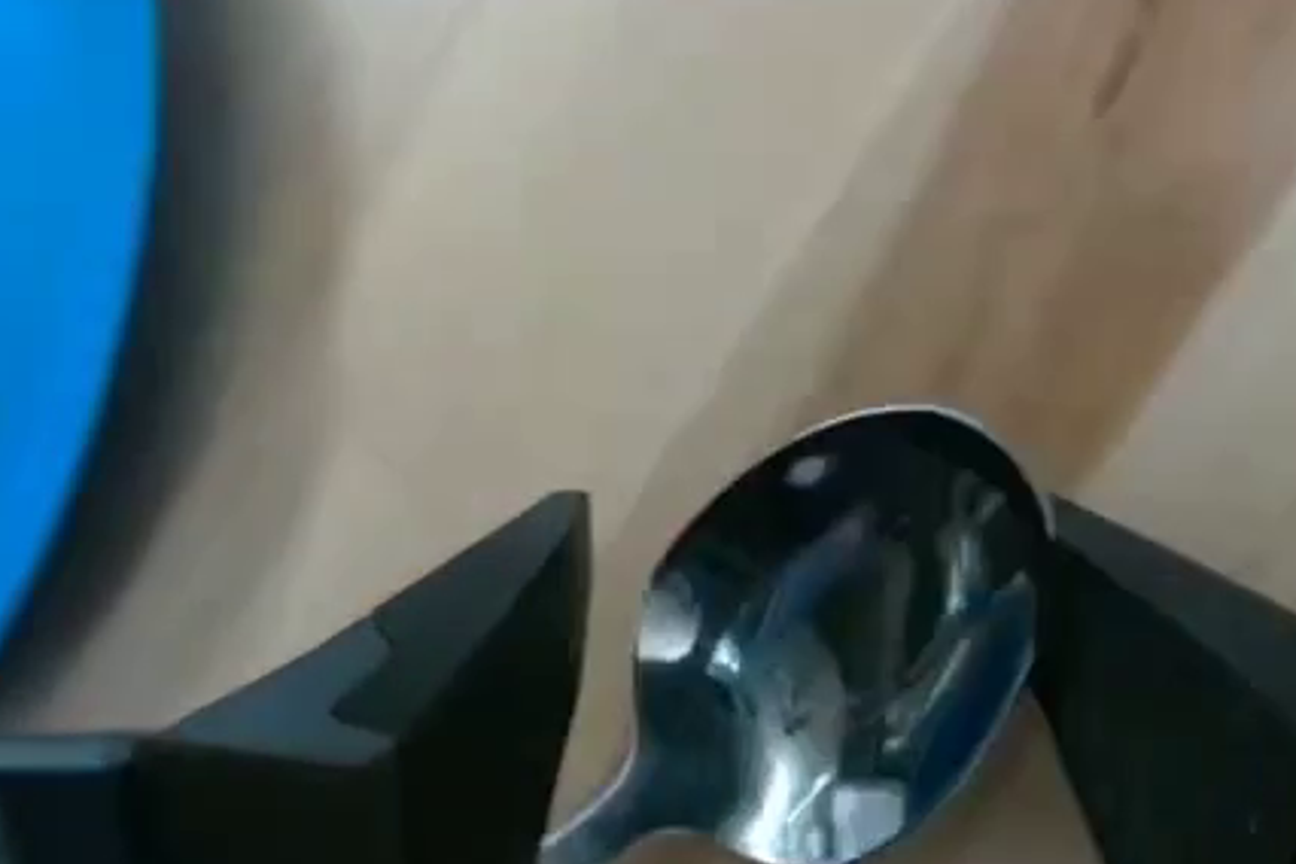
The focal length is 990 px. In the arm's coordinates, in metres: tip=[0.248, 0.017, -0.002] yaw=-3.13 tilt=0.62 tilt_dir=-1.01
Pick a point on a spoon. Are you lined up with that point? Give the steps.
Spoon: pixel (844, 619)
Going straight down, the gripper lands at: (812, 538)
Offset right in the image ≈ 0.005 m
Offset up in the image ≈ -0.008 m
Image right, in the arm's axes = (cos(yaw), sin(yaw)) = (cos(-3.13), sin(-3.13)) = (-1.000, -0.012)
Image up, in the arm's axes = (-sin(yaw), cos(yaw)) = (0.012, -1.000)
Move = offset right * image right + offset up * image up = 0.005 * (-1.000, -0.012) + (-0.008) * (0.012, -1.000) = (-0.005, 0.008) m
Target = tip + move = (0.248, 0.017) + (-0.005, 0.008) = (0.243, 0.025) m
Length of the move = sqrt((-0.005)^2 + 0.008^2) = 0.009 m
Lined up (within 0.02 m)? 0.009 < 0.02, so yes
